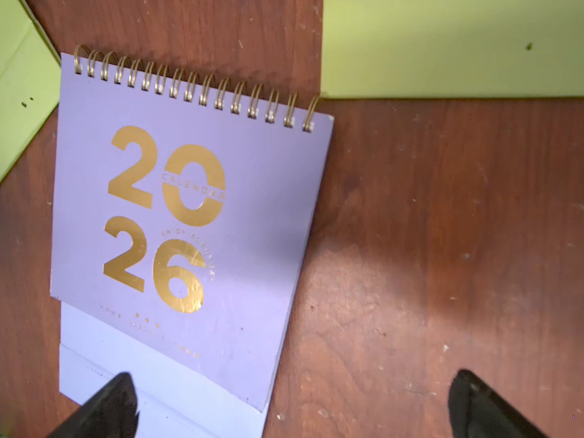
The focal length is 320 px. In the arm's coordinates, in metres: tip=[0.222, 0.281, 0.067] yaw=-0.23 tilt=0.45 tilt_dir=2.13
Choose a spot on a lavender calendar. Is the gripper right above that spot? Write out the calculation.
Lavender calendar: at (186, 184)
Spot straight below the gripper: (338, 307)
Error right in the picture: about -0.076 m
Error up in the picture: about 0.052 m
Picture right, in the arm's axes = (cos(yaw), sin(yaw)) = (cos(-0.23), sin(-0.23)) = (0.974, -0.228)
Picture up, in the arm's axes = (-sin(yaw), cos(yaw)) = (0.228, 0.974)
Move = error right * picture right + error up * picture up = -0.076 * (0.974, -0.228) + 0.052 * (0.228, 0.974) = (-0.062, 0.068) m
Goal = tip + move = (0.222, 0.281) + (-0.062, 0.068) = (0.160, 0.349) m
Length of the move = sqrt((-0.062)^2 + 0.068^2) = 0.092 m
Lined up (within 0.02 m)? 0.092 >= 0.02, so no
